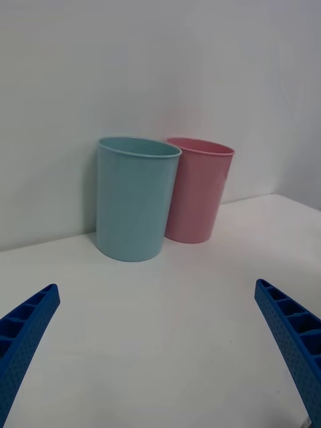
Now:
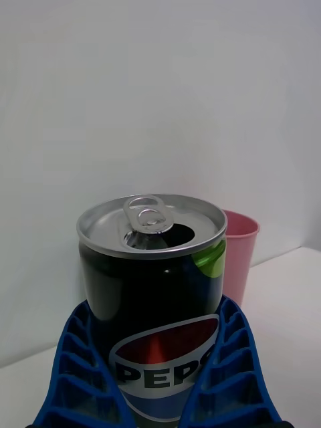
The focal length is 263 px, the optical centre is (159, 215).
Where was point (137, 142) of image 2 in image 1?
[137, 69]
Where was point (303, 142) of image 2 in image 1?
[283, 92]
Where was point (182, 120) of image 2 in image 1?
[177, 54]
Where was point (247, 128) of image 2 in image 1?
[233, 71]
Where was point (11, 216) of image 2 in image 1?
[31, 120]
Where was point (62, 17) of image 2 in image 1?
out of view
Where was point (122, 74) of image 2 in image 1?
[128, 1]
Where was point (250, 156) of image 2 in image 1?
[234, 98]
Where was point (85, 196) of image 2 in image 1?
[92, 112]
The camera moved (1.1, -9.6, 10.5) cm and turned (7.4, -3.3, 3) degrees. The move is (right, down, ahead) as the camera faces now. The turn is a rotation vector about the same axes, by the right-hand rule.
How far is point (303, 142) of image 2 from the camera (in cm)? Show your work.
Same point in image 1: (283, 92)
Lens distortion: small
With the camera's turn undone = (283, 92) rotated by (-7.4, 3.3, -3) degrees = (289, 122)
Parallax in y = 122 - 142 = -20 px
Pixels from centre = 122 - 215 = -93 px
Depth = (focal length × move down - pixels from centre × move ahead) / parallax = (263 × (-9.6) - (-93) × 10.5) / (-20) = (-2524.8 - (-976.5)) / (-20) = -1548.3 / (-20) = 77.4 cm
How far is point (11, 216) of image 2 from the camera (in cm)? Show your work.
Same point in image 1: (31, 120)
Lens distortion: small
With the camera's turn undone = (31, 120) rotated by (-7.4, 3.3, -3) degrees = (50, 165)
Parallax in y = 165 - 216 = -51 px
Pixels from centre = 165 - 215 = -50 px
Depth = (focal length × move down - pixels from centre × move ahead) / parallax = (263 × (-9.6) - (-50) × 10.5) / (-51) = (-2524.8 - (-525)) / (-51) = -1999.8 / (-51) = 39.2 cm
